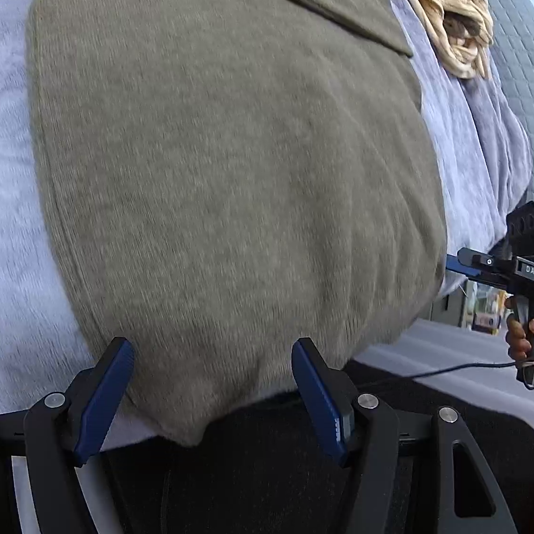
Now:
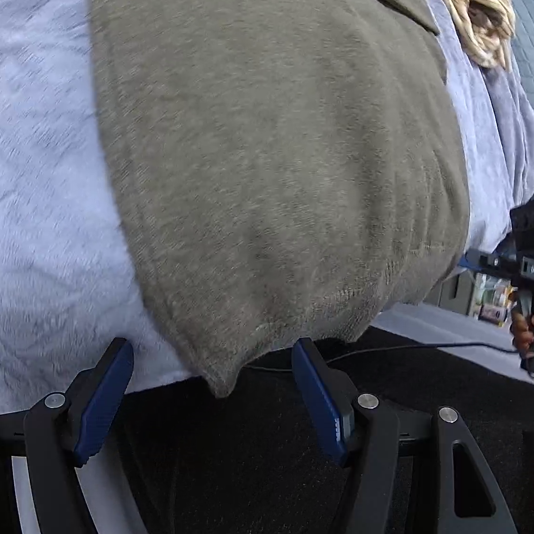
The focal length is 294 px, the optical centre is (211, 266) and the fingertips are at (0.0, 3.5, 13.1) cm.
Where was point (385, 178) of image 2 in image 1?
[339, 247]
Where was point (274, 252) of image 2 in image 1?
[217, 343]
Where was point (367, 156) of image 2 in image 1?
[321, 226]
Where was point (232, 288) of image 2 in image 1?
[181, 376]
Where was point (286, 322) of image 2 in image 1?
[238, 394]
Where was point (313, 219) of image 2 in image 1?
[257, 304]
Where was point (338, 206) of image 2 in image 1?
[286, 284]
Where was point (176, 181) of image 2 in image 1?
[121, 289]
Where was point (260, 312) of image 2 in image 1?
[212, 387]
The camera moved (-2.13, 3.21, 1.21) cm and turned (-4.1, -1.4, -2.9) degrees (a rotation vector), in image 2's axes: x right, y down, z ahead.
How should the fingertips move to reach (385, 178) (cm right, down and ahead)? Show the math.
Match in image 1: (339, 247)
Lens distortion: too large to triangulate
Depth by eye ~ 14.7 cm
Right of the camera ~ 10.3 cm
Down from the camera ~ -5.3 cm
From the fingertips = (right, down, depth) - fingertips = (10.3, -5.3, 14.7) - (0.0, 3.5, 13.1) = (10.3, -8.8, 1.6) cm
Between the fingers? no
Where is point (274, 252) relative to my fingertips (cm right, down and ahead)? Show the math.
Match in image 1: (217, 343)
Lens distortion: small
Corrected for the turn = (217, 343) rotated by (4.1, 1.4, 2.9) degrees = (221, 321)
Disparity in y = 321 - 252 = 69 px
Pixels from centre = 321 - 266 = 55 px
Depth = (focal length * move down - pixels from centre * move ahead) / disparity = (294 * 3.21 - 55 * 1.21) / 69 = (943.74 - 66.55) / 69 = 877.19 / 69 = 12.7 cm
Right of the camera = (x - centre x) * depth / focal length = (274 - 211) * 12.7 / 294 = 2.7 cm
Down from the camera = (y - centre y) * depth / focal length = (252 - 266) * 12.7 / 294 = -0.6 cm
From the fingertips = (right, down, depth) - fingertips = (2.7, -0.6, 12.7) - (0.0, 3.5, 13.1) = (2.7, -4.1, -0.4) cm
Between the fingers? no
